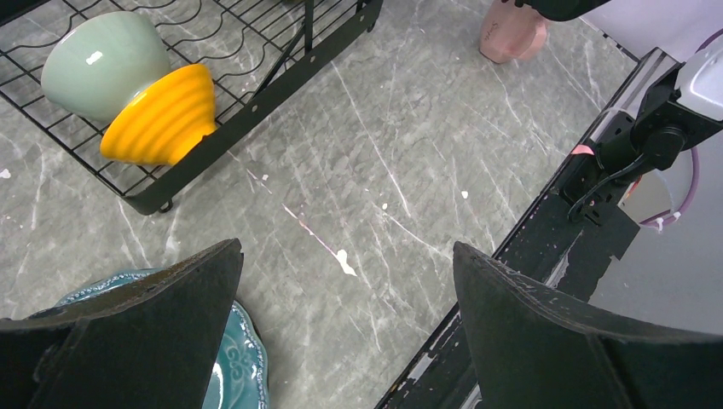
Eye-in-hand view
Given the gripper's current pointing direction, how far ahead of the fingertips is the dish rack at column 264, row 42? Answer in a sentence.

The gripper's remaining advance to be level with the dish rack is 380 mm.

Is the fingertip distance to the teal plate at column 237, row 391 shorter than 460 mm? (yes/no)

yes

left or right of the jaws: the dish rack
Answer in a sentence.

The lateral correction needed for the dish rack is to the left.

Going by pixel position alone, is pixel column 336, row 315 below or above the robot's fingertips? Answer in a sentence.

Pixel column 336, row 315 appears below the robot's fingertips in the image.

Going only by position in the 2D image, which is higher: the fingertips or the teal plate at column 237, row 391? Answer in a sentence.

In the 2D image, the fingertips appear higher than the teal plate at column 237, row 391.

